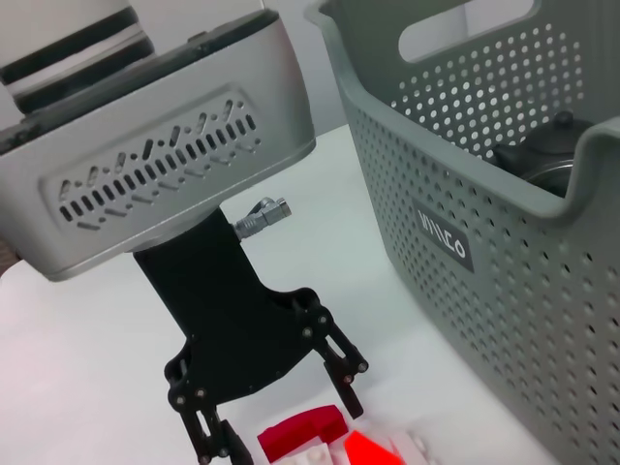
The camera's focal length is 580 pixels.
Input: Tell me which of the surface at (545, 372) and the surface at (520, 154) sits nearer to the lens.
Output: The surface at (545, 372).
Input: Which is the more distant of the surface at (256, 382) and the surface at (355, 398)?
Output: The surface at (355, 398).
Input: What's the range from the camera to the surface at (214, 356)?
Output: Approx. 10.4 inches.
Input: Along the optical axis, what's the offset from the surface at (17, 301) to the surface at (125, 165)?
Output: Approx. -15.2 inches.
